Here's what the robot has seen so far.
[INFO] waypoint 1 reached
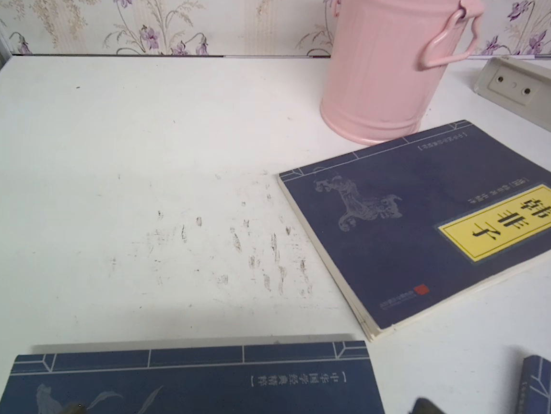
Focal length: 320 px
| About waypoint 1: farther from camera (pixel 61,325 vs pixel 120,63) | Pixel 120,63. |
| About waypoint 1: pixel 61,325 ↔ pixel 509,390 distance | 25 centimetres. |
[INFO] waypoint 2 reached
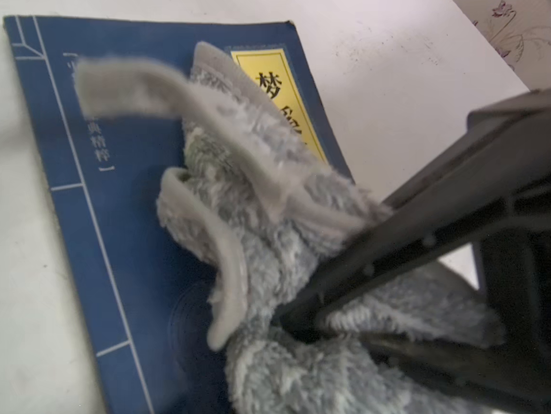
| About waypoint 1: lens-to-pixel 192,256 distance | 21 centimetres. |
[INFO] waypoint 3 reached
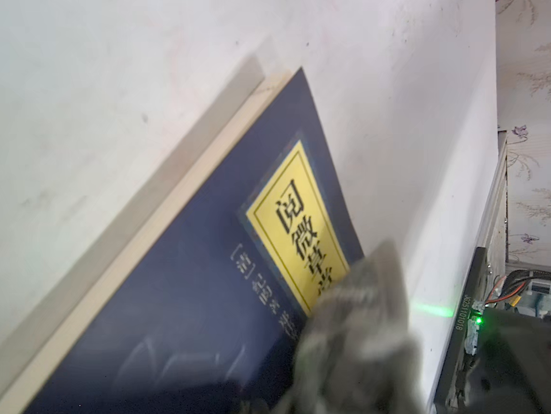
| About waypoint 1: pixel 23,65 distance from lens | 36 centimetres. |
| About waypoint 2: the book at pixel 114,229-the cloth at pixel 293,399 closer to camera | The cloth. |
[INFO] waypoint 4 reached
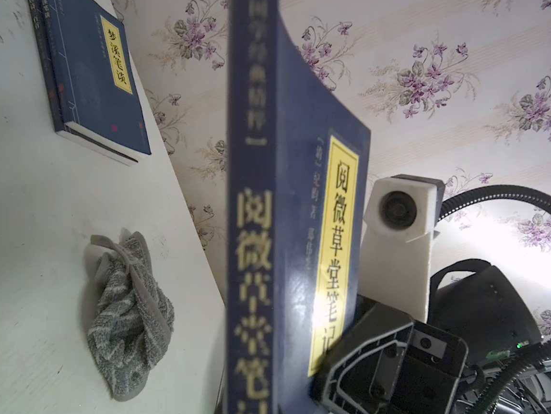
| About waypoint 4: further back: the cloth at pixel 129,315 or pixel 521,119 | Pixel 521,119. |
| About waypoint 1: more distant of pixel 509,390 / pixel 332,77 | Pixel 332,77. |
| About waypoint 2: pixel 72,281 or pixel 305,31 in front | Pixel 72,281. |
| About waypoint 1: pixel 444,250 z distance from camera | 21 centimetres. |
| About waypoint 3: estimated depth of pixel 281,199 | 10 centimetres. |
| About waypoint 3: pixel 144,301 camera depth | 7 centimetres. |
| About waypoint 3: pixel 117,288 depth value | 6 centimetres. |
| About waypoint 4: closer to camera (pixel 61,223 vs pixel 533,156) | Pixel 61,223. |
